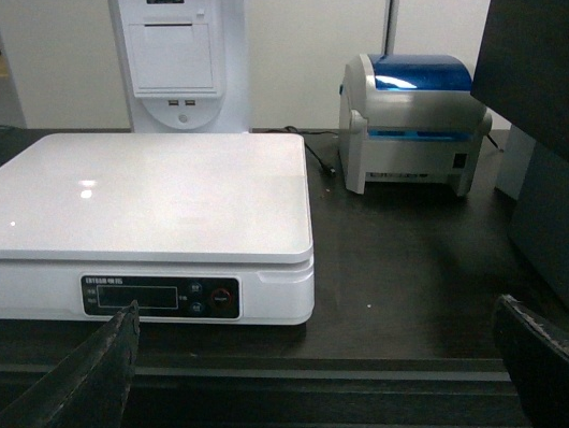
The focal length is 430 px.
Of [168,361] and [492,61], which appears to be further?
[492,61]

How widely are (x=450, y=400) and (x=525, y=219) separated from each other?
225mm

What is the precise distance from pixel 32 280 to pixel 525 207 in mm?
506

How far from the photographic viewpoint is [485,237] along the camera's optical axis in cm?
53.1

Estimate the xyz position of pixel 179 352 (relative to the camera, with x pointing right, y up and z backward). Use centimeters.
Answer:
(-9.0, -11.9, -36.7)

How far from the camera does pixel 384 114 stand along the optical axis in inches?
21.89

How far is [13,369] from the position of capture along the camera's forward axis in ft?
1.18

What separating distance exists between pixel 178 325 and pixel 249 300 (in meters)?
0.08

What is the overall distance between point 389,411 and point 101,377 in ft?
1.25

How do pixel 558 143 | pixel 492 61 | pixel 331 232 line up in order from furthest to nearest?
pixel 331 232 > pixel 492 61 > pixel 558 143

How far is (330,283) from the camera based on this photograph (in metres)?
0.45

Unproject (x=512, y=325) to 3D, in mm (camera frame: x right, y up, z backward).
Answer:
(48, -23, -92)

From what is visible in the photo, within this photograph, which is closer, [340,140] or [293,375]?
[293,375]

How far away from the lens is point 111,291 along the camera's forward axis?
1.157ft

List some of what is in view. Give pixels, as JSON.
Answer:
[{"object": "blue lid", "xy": [422, 73]}]

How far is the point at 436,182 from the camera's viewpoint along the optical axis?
2.029 feet

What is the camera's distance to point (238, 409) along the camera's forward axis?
39.5cm

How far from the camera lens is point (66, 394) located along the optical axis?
0.07 metres
